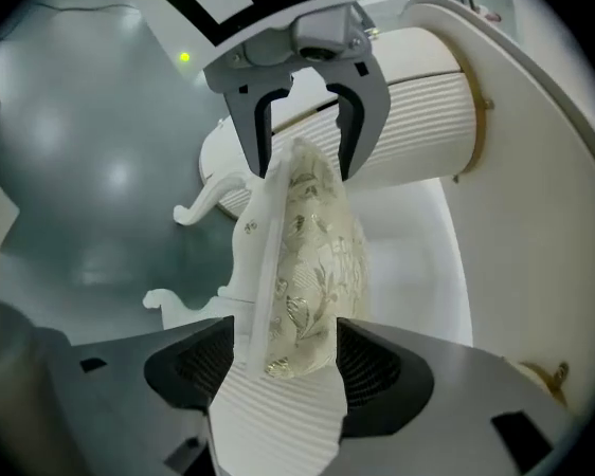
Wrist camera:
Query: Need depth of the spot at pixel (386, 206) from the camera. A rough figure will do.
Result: I'd estimate 64 centimetres.
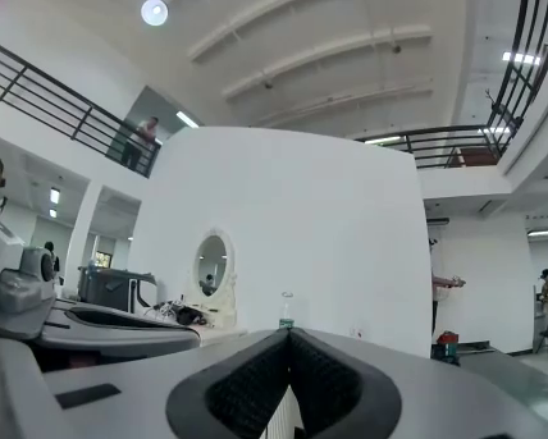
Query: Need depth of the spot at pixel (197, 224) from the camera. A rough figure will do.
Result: I'd estimate 204 centimetres.
